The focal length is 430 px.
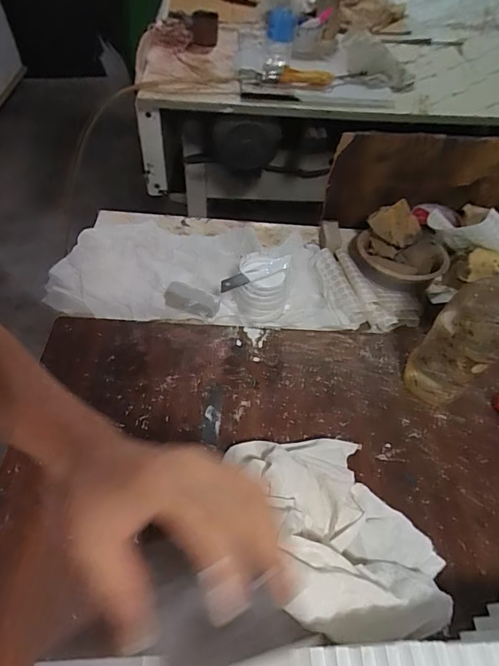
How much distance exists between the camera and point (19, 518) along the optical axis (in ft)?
1.325

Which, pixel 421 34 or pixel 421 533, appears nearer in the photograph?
pixel 421 533

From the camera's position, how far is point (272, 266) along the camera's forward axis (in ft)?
1.768

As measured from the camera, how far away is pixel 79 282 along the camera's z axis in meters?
0.615

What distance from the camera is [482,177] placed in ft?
2.275

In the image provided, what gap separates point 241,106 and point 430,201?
0.662 m

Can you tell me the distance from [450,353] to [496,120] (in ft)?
3.416

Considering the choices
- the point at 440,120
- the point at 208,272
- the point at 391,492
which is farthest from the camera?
the point at 440,120

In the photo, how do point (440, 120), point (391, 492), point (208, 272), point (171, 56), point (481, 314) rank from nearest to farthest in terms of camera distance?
point (481, 314) → point (391, 492) → point (208, 272) → point (440, 120) → point (171, 56)

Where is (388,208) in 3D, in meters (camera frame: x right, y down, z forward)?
(0.206, -0.184, 0.634)

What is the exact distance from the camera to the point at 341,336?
560 mm

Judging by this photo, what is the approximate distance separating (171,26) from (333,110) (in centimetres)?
103.7

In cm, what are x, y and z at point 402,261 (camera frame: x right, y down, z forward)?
(22.7, -10.6, 63.4)

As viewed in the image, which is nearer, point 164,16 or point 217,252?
point 217,252

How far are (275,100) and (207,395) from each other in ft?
3.214

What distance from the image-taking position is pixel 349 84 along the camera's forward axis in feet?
4.395

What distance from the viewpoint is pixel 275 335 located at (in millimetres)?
553

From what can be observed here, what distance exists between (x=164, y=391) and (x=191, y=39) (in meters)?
1.625

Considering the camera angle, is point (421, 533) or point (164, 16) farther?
point (164, 16)

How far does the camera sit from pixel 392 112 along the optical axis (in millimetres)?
1169

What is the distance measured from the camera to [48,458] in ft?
0.931

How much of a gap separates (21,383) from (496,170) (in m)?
0.733

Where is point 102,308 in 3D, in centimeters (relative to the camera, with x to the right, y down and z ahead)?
(-20.0, -3.3, 58.4)
